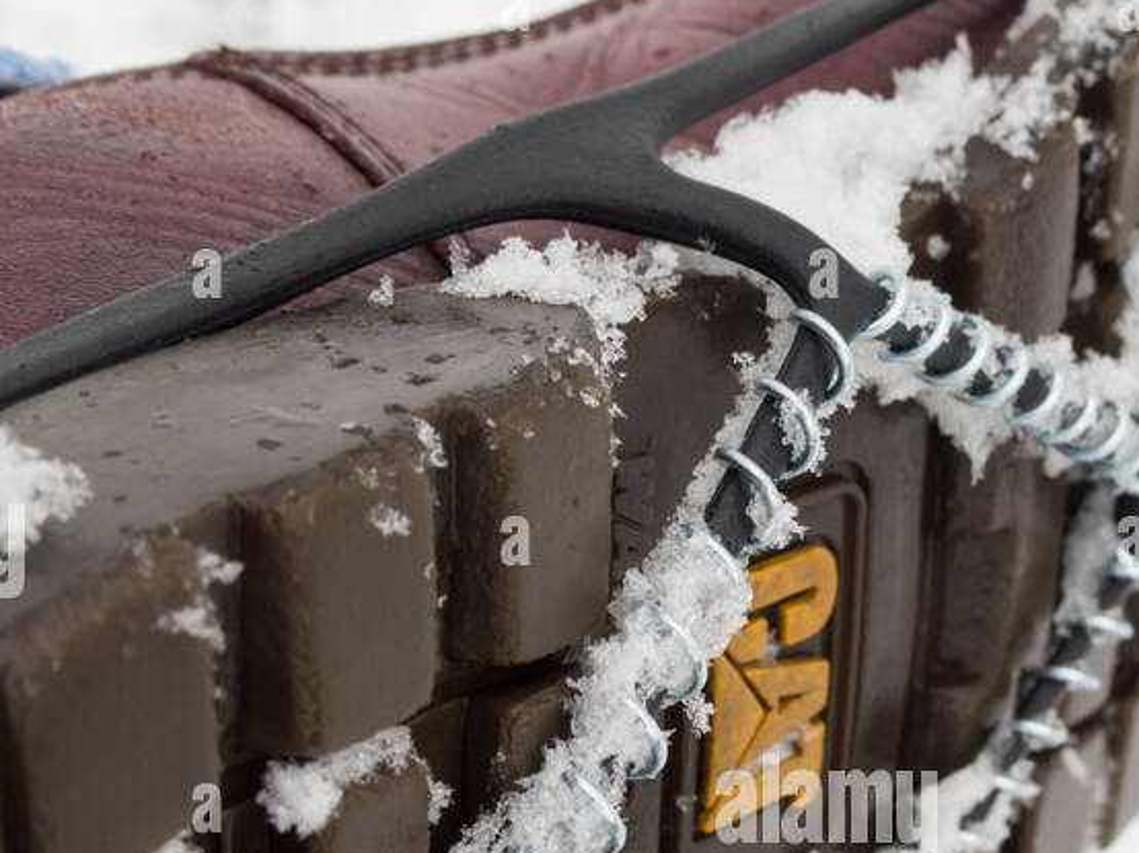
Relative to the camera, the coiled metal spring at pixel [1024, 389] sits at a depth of 16.1 inches.
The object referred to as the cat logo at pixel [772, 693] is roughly 1.2 inches long.
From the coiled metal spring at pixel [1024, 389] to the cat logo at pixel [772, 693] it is 1.7 inches.
